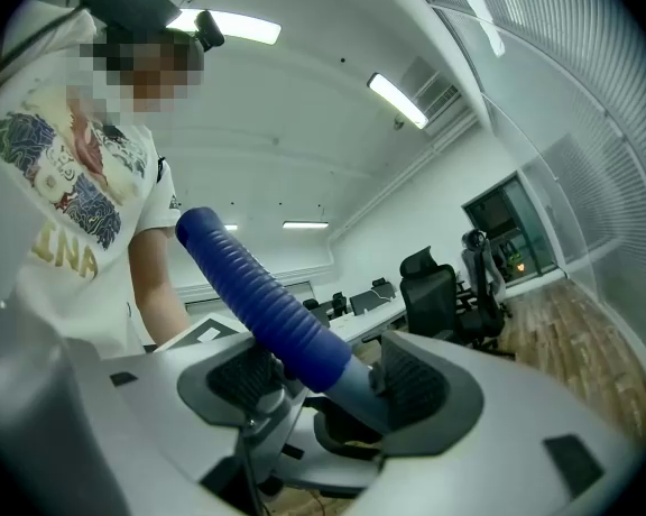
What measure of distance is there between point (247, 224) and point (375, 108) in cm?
386.7

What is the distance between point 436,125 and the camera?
6.989ft

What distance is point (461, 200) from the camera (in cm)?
253.0

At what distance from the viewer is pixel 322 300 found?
5.372 meters

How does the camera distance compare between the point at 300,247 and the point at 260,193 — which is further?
the point at 300,247

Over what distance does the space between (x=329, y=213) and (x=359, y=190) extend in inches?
45.22

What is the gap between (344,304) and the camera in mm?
4647

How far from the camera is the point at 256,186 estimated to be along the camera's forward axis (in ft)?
10.311

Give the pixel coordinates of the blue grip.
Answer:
(261, 300)

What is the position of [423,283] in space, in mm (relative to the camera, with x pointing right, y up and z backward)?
(714, -185, -1106)

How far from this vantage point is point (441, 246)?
2.981m

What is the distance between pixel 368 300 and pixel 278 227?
3521mm

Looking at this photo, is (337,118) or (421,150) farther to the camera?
(421,150)

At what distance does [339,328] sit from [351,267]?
354.1cm

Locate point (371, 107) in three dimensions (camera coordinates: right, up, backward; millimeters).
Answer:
(803, 2456, -2133)

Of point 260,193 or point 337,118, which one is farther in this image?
point 260,193

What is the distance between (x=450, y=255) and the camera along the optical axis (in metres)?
2.867

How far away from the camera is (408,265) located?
1221 mm
